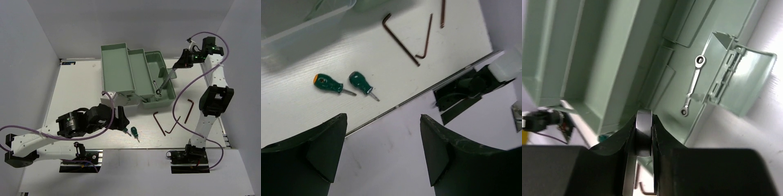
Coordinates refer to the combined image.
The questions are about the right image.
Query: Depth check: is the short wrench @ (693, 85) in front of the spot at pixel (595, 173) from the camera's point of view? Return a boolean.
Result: False
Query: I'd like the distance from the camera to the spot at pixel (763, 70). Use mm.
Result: 200 millimeters.
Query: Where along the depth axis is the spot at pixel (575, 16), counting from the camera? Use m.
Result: Close to 0.290 meters.
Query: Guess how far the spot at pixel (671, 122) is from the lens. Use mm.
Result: That's 393 millimeters.
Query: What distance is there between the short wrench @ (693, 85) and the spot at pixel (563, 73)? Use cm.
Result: Estimated: 27.5 centimeters.
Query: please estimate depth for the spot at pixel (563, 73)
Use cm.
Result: The spot at pixel (563, 73) sits about 32.2 centimeters away.
